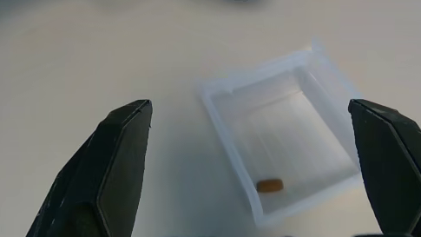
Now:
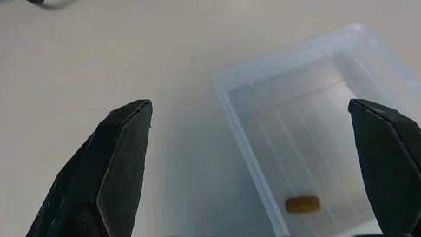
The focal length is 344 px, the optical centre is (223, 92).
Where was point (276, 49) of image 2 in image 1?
[247, 63]
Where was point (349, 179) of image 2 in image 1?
[307, 170]
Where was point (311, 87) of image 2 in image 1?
[276, 95]
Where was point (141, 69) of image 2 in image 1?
[128, 78]
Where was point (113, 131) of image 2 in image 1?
on the gripper
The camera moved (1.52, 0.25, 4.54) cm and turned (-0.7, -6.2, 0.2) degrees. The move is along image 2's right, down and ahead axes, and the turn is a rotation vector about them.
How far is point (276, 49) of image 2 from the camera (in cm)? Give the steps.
Match in image 1: (247, 63)
Lens distortion: small
With the camera's turn undone = (247, 63) rotated by (0.7, 6.2, -0.2) degrees = (285, 58)
Disparity in x = 285 - 276 = 9 px, too small to triangulate
Depth ≈ 29.2 cm
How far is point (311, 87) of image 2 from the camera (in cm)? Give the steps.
Match in image 1: (276, 95)
Lens distortion: small
With the camera's turn undone = (276, 95) rotated by (0.7, 6.2, -0.2) degrees = (315, 91)
Disparity in x = 315 - 311 = 4 px, too small to triangulate
Depth ≈ 26.2 cm
